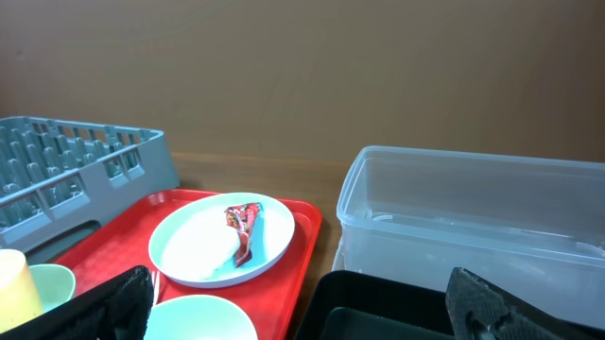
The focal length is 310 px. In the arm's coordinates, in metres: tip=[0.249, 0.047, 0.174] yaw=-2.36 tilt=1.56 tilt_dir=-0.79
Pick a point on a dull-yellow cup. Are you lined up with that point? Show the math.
Dull-yellow cup: pixel (20, 297)
Spot straight below the gripper: below the picture
Offset right in the picture ≈ -0.231 m
Offset up in the picture ≈ 0.105 m
Picture right, in the arm's axes = (cos(yaw), sin(yaw)) = (cos(-2.36), sin(-2.36)) = (-0.710, -0.704)
Picture up, in the arm's axes = (-sin(yaw), cos(yaw)) = (0.704, -0.710)
Move = offset right × picture right + offset up × picture up = -0.231 × (-0.710, -0.704) + 0.105 × (0.704, -0.710) = (0.238, 0.088) m
Target = tip + move = (0.249, 0.047) + (0.238, 0.088) = (0.487, 0.135) m
Length of the move = √(0.238² + 0.088²) = 0.254 m
Lined up (within 0.02 m)? 0.254 ≥ 0.02, so no
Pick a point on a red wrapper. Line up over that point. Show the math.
Red wrapper: pixel (242, 213)
Spot straight below the gripper: below the picture
Offset right in the picture ≈ -0.092 m
Offset up in the picture ≈ 0.303 m
Picture right, in the arm's axes = (cos(yaw), sin(yaw)) = (cos(-2.36), sin(-2.36)) = (-0.710, -0.704)
Picture up, in the arm's axes = (-sin(yaw), cos(yaw)) = (0.704, -0.710)
Move = offset right × picture right + offset up × picture up = -0.092 × (-0.710, -0.704) + 0.303 × (0.704, -0.710) = (0.279, -0.150) m
Target = tip + move = (0.249, 0.047) + (0.279, -0.150) = (0.528, -0.103) m
Length of the move = √(0.279² + (-0.150)²) = 0.317 m
Lined up already (within 0.02 m)? 0.317 ≥ 0.02, so no
